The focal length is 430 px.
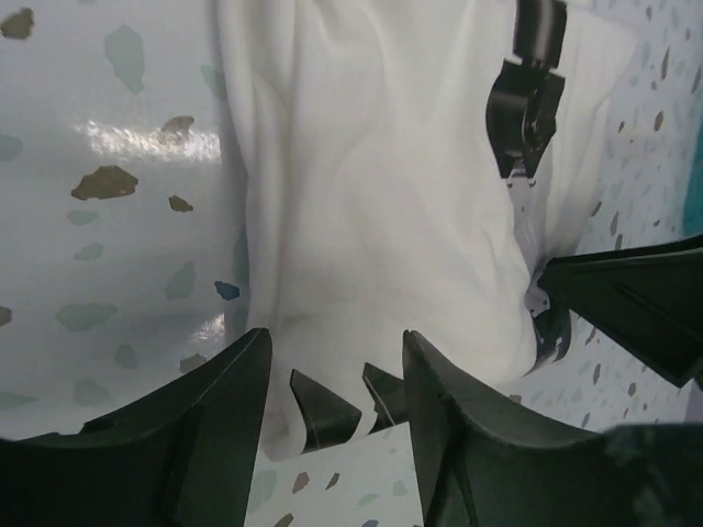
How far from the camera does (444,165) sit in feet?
0.611

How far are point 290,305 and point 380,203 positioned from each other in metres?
0.052

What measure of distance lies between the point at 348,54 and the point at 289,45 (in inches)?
0.81

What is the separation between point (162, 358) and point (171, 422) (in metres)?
0.099

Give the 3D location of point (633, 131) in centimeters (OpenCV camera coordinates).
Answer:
(22.2, -11.0, 34.2)

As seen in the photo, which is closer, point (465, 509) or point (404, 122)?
point (465, 509)

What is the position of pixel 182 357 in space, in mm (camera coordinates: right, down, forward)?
(-68, 35, 166)

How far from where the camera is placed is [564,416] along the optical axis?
36.8 centimetres

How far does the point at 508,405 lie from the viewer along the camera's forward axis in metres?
0.083

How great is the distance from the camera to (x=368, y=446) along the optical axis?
0.769ft

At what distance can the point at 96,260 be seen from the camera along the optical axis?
0.467 feet

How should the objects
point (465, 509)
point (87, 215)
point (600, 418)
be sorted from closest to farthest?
point (465, 509)
point (87, 215)
point (600, 418)

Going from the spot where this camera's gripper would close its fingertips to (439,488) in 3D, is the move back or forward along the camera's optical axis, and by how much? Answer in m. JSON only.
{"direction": "back", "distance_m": 0.065}

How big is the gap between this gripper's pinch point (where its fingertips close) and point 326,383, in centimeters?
3.0

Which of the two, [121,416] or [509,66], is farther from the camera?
[509,66]

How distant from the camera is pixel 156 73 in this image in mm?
142

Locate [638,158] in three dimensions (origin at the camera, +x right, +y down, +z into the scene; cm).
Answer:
(23.6, -9.1, 35.6)

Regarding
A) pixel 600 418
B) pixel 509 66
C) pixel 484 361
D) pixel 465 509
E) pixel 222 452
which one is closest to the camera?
pixel 465 509

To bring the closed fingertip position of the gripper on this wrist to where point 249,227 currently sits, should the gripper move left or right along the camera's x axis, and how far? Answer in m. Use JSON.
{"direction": "left", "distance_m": 0.033}

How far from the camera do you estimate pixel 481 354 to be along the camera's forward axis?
0.208 m

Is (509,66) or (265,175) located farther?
(509,66)

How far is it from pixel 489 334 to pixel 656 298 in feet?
0.277

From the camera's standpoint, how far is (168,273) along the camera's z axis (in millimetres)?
157

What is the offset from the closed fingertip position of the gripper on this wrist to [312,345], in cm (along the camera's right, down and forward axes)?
(-1.0, 0.6, 2.0)

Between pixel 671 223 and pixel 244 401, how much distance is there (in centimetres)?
47.2

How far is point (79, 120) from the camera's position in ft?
0.434

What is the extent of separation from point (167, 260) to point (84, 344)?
3.9cm
